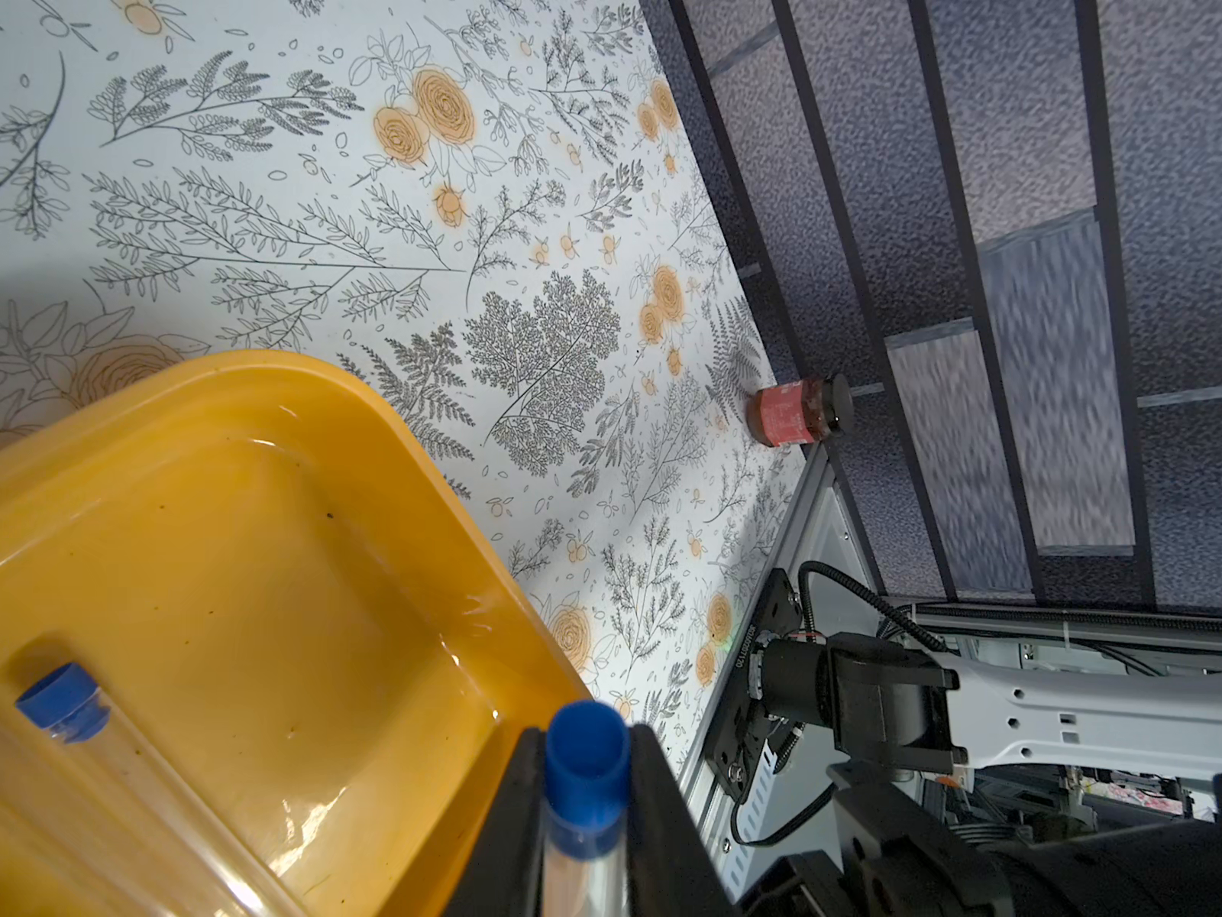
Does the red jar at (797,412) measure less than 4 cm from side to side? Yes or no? No
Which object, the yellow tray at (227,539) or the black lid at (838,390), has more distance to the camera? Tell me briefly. Looks like the black lid.
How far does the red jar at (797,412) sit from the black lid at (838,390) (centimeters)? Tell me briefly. Straight line: 4.0 cm.
